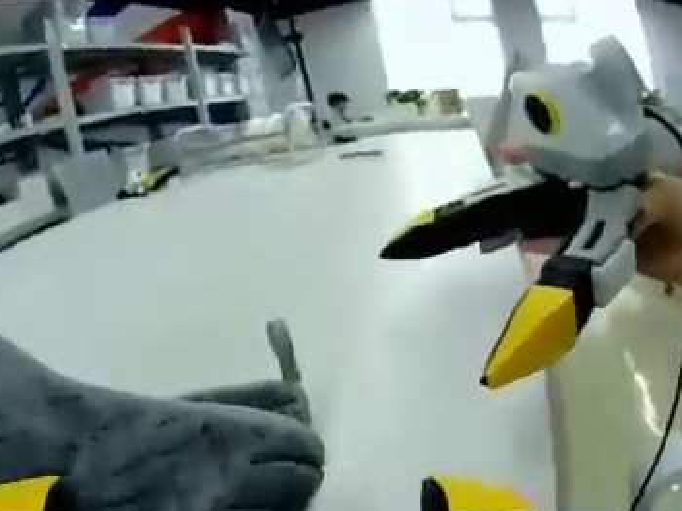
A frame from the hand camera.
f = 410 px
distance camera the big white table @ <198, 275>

40.0 cm

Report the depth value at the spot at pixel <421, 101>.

351.1 cm

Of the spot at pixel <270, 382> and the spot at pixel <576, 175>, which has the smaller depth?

the spot at pixel <270, 382>

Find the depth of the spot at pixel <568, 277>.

15.4 cm

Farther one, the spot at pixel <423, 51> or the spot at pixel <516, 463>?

the spot at pixel <423, 51>

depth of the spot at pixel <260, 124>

113.5 cm

